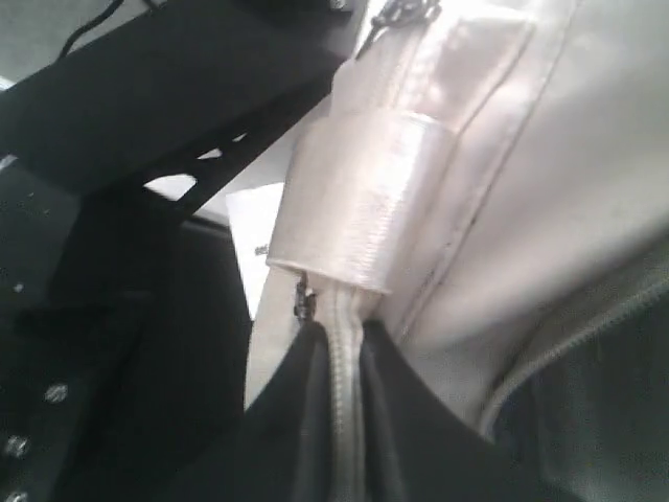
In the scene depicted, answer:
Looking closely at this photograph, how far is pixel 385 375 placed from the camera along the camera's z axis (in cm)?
9.0

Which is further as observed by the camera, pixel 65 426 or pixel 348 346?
pixel 65 426

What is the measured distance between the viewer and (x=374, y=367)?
93mm

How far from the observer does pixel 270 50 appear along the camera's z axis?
0.953 ft

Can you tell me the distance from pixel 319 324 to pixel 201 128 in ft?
0.667

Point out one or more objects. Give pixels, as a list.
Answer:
- shiny cream strap (366, 199)

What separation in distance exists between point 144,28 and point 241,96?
7.2 centimetres

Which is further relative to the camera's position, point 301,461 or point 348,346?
point 348,346

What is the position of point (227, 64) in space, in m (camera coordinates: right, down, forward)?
(-0.059, -0.093, 0.291)

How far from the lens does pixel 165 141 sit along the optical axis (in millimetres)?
290

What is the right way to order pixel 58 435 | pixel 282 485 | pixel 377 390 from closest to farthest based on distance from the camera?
pixel 282 485, pixel 377 390, pixel 58 435

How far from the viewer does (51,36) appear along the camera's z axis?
0.315 m

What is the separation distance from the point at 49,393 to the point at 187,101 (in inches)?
6.46

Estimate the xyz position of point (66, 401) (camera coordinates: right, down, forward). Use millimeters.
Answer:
(-124, 80, 242)

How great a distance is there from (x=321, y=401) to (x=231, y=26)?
257mm

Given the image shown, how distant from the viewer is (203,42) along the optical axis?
294 mm

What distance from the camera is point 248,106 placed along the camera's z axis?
0.289 meters

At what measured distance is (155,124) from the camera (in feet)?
0.959
